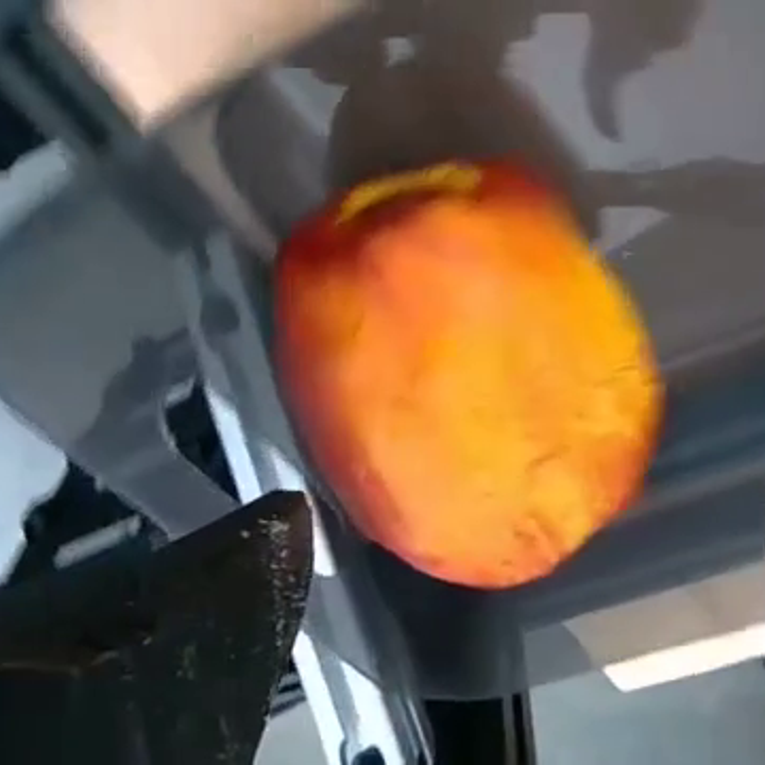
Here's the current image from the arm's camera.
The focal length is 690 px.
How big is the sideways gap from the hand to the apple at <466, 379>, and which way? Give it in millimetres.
About 14 millimetres to the left, I think.
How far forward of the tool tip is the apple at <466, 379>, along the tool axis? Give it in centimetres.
1.9 centimetres from the fingertips.
